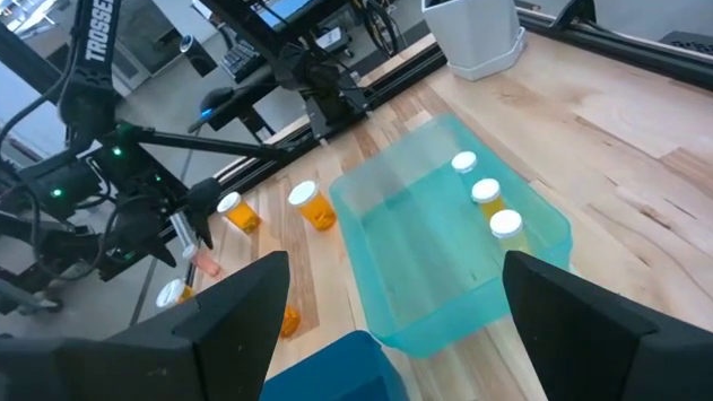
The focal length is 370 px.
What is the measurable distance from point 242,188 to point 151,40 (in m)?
4.183

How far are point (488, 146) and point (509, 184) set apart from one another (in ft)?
0.463

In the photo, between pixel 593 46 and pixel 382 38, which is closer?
pixel 593 46

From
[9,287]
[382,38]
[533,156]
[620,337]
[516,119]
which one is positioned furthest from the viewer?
[9,287]

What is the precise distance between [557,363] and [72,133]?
0.572m

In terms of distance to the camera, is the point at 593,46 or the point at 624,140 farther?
the point at 593,46

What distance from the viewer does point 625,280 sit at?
29.9 centimetres

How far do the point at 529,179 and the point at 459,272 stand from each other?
0.141 m

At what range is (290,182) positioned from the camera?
0.717m

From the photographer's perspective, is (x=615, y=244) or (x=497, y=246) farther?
(x=497, y=246)

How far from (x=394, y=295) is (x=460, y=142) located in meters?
0.217

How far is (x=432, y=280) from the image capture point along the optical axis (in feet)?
1.305

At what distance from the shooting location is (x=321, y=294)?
46.8 centimetres

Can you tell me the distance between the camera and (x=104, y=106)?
48.2cm

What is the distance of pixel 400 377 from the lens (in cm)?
33.6

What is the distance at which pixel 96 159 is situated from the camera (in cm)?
49.1

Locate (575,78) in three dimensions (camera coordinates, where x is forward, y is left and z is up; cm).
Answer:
(49.7, -29.9, 16.6)

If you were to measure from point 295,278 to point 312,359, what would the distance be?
19.5 cm

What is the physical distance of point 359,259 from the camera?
425mm

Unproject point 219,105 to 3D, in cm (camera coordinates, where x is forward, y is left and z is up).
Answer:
(113.9, 42.1, 29.2)

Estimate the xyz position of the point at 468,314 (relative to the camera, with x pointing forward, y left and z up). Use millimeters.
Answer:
(312, -96, -98)

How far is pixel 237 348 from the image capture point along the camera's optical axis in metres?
0.076

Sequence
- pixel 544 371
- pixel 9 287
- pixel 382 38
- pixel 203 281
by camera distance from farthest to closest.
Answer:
pixel 9 287 → pixel 382 38 → pixel 203 281 → pixel 544 371
